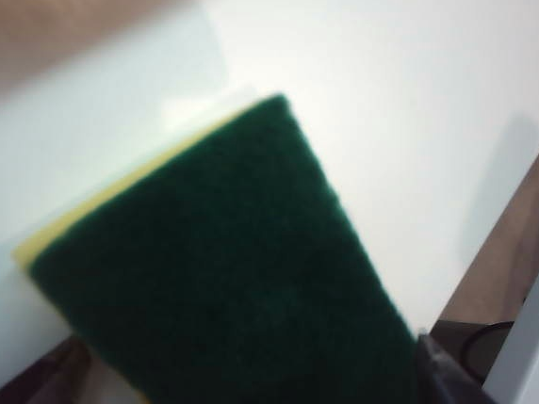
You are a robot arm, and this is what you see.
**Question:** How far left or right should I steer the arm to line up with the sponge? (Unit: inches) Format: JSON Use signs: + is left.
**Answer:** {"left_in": 0.4}

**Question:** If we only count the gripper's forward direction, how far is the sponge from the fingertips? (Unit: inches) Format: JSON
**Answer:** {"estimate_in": 1.1}

